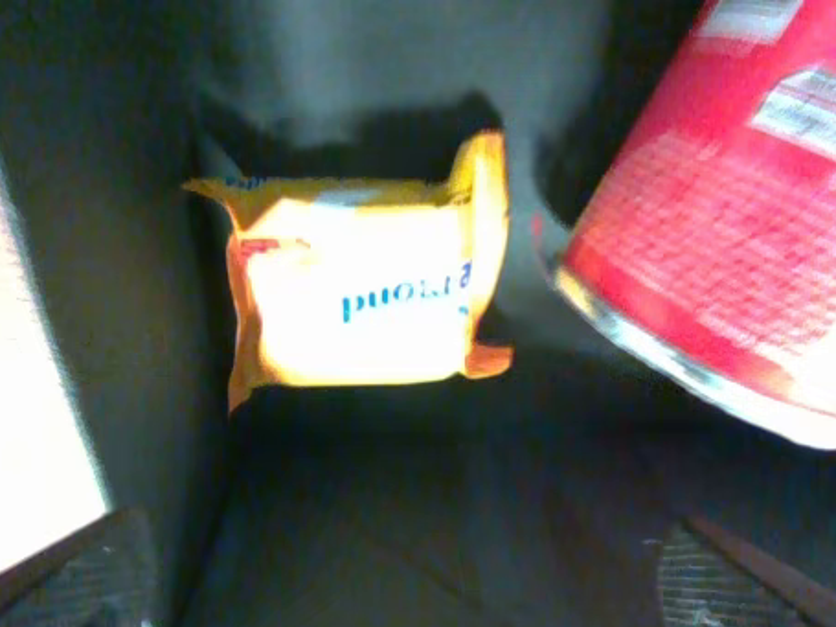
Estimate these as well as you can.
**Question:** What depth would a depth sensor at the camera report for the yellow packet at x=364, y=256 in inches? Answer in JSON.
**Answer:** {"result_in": 5.4}

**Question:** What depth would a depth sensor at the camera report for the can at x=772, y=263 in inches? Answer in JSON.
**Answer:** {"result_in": 3.7}

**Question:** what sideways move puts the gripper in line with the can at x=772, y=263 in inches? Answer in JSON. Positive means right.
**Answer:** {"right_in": 2.4}

